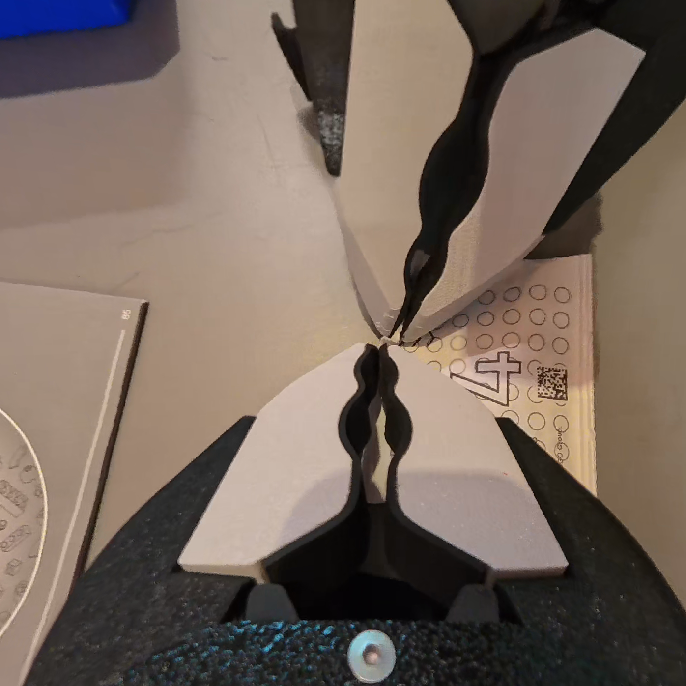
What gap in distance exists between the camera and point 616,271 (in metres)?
0.15

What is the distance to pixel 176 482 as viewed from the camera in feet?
0.25

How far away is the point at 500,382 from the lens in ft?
0.46

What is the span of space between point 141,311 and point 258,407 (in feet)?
0.19

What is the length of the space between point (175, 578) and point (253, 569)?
0.01m

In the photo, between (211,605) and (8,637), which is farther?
(8,637)

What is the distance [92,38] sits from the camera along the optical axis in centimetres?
19.7

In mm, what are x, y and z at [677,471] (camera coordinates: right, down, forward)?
(117, 46, 124)

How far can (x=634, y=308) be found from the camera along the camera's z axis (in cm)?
14.2

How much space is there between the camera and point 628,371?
136mm

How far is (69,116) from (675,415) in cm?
26.4

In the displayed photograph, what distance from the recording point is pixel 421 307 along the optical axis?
125 mm

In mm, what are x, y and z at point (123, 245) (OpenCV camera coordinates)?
(-84, -35, 167)

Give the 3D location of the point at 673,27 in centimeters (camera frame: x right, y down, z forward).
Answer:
(6.9, -6.4, 8.4)

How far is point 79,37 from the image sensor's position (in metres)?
0.20

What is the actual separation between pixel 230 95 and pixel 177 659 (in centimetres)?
19.7

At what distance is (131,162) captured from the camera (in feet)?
0.58

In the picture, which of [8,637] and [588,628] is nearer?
[588,628]

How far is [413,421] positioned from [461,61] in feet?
0.26

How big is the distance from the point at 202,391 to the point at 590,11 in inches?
5.87
